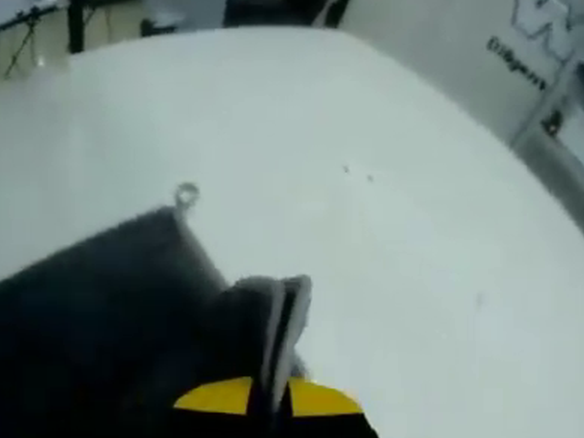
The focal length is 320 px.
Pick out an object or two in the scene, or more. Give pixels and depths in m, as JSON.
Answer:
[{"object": "white table", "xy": [389, 206], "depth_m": 0.369}, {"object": "towel", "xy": [44, 356], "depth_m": 0.156}]

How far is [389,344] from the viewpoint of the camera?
0.836 feet

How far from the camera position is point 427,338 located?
10.58 inches

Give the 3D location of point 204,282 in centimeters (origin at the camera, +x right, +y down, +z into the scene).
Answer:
(-6.6, 4.8, 23.2)

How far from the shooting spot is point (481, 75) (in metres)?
1.89

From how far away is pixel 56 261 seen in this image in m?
0.20

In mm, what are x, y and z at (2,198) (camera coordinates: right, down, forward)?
(-291, -26, 223)

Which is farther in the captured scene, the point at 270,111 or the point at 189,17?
the point at 189,17

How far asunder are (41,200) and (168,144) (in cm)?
15.4

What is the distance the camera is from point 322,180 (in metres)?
0.36

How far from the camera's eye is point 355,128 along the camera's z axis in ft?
1.53

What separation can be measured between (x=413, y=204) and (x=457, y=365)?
0.20 m

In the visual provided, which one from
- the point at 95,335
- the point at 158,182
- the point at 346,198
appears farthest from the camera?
the point at 346,198

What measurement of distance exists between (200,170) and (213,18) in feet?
6.53

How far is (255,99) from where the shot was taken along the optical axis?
1.438ft

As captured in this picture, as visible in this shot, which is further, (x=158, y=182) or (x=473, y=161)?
(x=473, y=161)

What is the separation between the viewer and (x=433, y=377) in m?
0.24

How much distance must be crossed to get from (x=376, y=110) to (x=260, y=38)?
0.32 metres
